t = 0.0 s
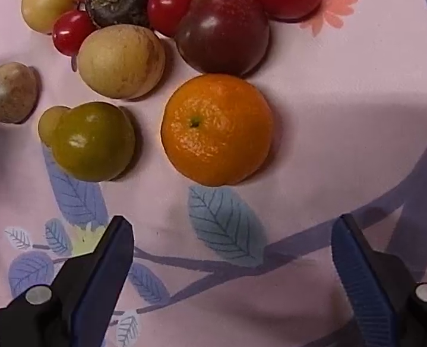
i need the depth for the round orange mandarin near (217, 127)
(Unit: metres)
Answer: Around 0.130 m.
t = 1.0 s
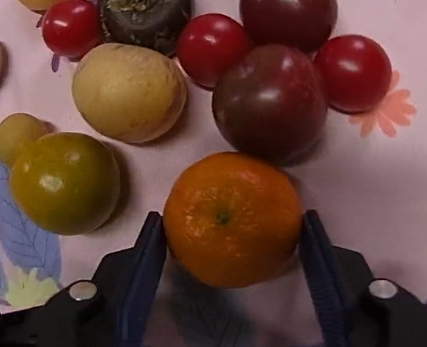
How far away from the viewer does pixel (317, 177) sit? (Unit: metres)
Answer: Around 0.136 m.
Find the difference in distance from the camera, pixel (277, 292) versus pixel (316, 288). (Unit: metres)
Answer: Around 0.034 m.
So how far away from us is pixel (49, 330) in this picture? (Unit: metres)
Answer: Around 0.067 m.
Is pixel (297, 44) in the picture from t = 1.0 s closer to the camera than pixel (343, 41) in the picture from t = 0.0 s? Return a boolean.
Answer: True
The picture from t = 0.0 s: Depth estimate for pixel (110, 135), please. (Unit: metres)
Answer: Around 0.160 m.
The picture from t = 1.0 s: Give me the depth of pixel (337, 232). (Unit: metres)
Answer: Around 0.131 m.
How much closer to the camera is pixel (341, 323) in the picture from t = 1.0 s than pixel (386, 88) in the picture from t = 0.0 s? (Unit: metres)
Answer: 0.063 m.
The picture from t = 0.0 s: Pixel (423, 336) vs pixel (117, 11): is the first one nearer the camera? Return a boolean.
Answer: True
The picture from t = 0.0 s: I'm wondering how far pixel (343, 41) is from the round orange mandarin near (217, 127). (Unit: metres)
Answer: Around 0.071 m.
